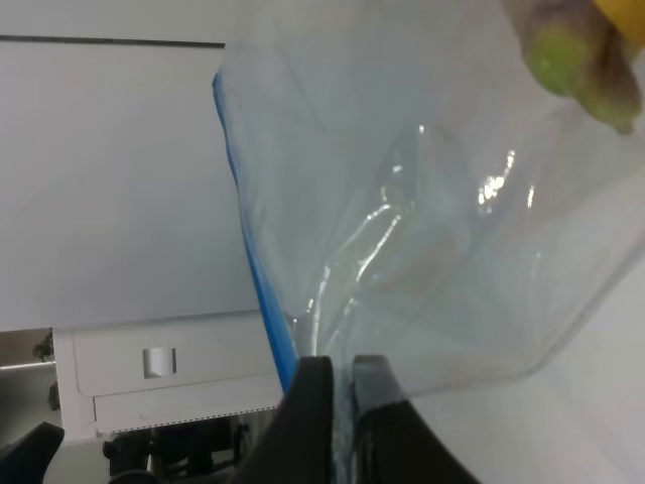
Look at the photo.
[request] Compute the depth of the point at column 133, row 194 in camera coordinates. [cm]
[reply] It's roughly 53.6 centimetres from the lens.
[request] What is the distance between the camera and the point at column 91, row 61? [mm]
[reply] About 488 millimetres.
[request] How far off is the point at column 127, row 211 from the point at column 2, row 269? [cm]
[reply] Roughly 11.4 centimetres in a straight line.
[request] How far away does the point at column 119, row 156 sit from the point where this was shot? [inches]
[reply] The camera is 20.5 inches from the point at column 119, row 156.
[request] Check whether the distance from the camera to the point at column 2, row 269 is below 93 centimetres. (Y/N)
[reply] Y
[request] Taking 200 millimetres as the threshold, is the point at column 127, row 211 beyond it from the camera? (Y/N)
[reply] Y
